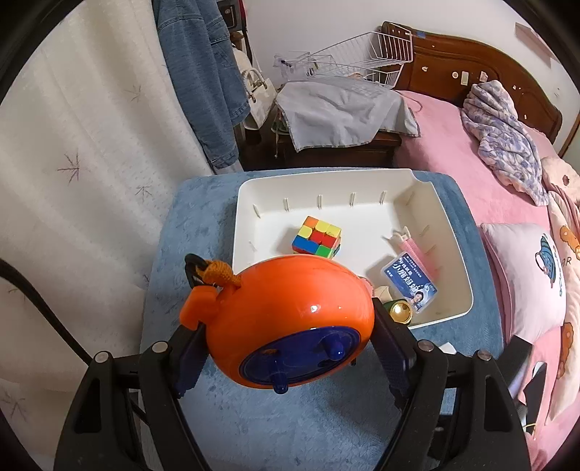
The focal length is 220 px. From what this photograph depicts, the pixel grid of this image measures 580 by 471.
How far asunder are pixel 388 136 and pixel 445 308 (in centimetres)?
72.3

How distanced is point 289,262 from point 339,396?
0.27 meters

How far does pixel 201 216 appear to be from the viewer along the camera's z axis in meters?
0.41

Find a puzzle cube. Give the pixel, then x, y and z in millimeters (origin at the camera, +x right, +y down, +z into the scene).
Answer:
(316,237), at (36, -6, 309)

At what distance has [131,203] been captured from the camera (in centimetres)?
32.4

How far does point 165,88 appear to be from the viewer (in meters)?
0.31

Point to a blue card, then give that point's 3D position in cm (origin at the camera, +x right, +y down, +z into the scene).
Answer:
(409, 281), at (16.9, 5.6, 28.2)

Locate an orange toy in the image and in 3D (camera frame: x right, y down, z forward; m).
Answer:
(290, 322), at (0.000, 0.029, 0.075)

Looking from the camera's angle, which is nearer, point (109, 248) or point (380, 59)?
point (109, 248)

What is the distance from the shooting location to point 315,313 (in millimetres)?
77

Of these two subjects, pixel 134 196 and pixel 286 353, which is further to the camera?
pixel 134 196

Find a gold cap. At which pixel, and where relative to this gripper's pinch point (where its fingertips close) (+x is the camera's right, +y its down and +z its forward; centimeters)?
(401, 312), offset (13.3, 4.9, 10.4)

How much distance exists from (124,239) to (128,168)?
162mm

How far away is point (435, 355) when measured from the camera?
64 millimetres

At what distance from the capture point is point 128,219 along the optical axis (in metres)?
0.33

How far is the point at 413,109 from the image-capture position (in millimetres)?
728

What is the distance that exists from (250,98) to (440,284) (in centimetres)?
78.5

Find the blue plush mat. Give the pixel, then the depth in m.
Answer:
(203, 232), 0.395 m

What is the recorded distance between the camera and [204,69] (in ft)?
1.40

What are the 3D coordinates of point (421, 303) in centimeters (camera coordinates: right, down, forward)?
(18.3, 8.7, 26.5)

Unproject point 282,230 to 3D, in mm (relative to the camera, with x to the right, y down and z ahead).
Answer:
(-13, -19, 380)

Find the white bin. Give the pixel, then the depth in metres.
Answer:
(460,261), 0.238 metres

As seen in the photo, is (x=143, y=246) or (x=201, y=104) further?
(x=201, y=104)
